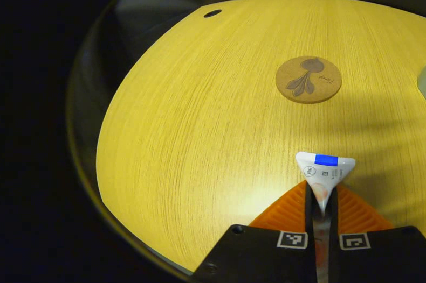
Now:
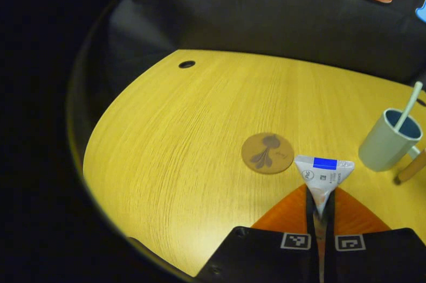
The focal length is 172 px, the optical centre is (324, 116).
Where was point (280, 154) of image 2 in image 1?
[325, 78]
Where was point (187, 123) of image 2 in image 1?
[211, 60]
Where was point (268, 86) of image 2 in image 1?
[305, 18]
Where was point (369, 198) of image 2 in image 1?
out of view
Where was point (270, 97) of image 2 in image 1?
[310, 26]
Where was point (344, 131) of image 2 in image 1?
[399, 61]
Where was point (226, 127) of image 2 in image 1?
[258, 56]
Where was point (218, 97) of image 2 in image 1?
[248, 31]
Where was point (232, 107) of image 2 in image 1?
[264, 37]
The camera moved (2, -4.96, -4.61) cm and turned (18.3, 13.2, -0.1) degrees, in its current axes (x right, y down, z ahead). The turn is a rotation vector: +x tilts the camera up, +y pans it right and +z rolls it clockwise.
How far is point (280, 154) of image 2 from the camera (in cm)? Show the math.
In image 1: (325, 78)
Lens distortion: too large to triangulate
Depth: about 25.0 cm
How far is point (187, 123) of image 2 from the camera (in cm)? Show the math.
In image 1: (211, 60)
Lens distortion: too large to triangulate
Depth: about 23.6 cm
